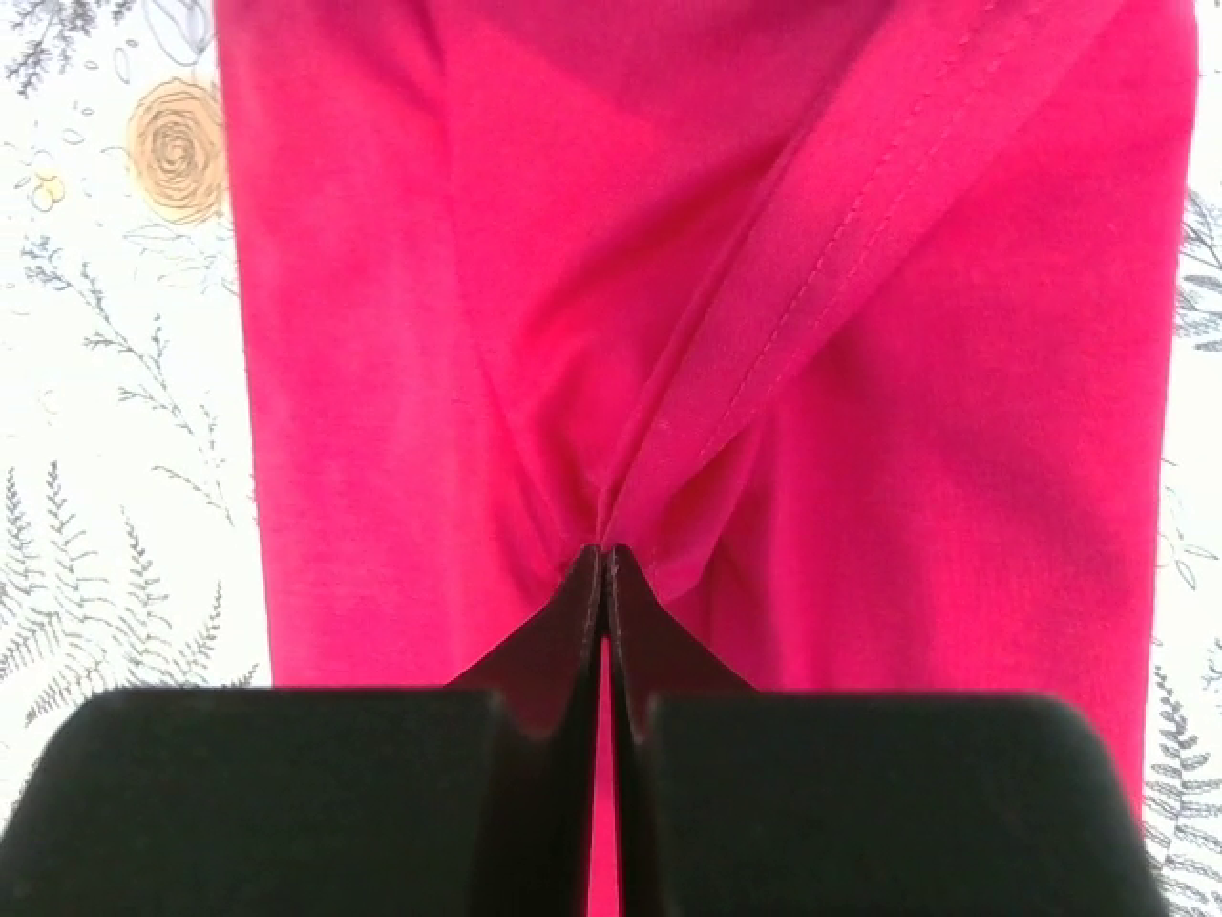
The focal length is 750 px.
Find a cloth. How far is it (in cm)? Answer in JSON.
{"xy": [728, 287], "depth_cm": 15.7}
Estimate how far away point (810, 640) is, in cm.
17.2
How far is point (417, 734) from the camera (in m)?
0.033
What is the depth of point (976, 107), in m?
0.143
